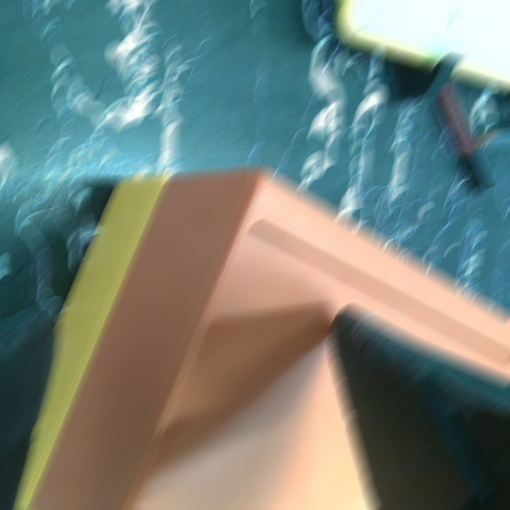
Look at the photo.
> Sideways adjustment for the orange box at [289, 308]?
Right: 0.028 meters.
